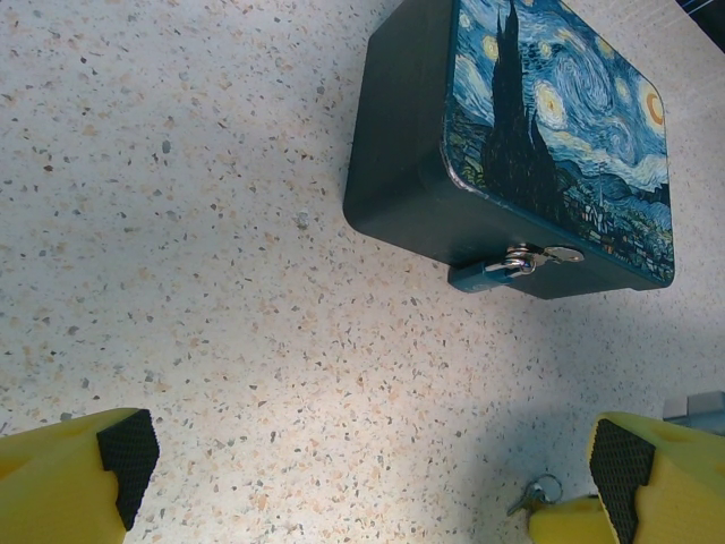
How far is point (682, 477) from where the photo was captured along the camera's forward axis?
6.6 cm

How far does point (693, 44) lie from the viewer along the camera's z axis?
0.55 metres

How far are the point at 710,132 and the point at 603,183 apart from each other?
46.2cm

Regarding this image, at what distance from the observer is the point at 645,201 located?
0.23 m

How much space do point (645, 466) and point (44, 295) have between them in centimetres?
17.2

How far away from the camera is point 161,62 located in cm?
18.1

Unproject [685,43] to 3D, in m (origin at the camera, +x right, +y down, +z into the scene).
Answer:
(0.398, -0.280, 0.538)

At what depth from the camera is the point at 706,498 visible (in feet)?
0.20

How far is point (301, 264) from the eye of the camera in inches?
7.88

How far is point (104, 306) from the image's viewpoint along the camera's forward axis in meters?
0.15

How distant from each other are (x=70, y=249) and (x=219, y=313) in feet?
0.18

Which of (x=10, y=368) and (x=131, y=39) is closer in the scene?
(x=10, y=368)

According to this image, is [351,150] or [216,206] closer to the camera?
[216,206]

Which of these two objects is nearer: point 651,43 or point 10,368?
point 10,368

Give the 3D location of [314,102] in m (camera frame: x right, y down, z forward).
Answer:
(-0.024, -0.084, 0.220)

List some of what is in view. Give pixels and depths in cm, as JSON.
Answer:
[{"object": "tin", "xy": [408, 147], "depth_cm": 17.6}]

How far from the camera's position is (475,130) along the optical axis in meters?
0.17

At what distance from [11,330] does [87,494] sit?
95 millimetres
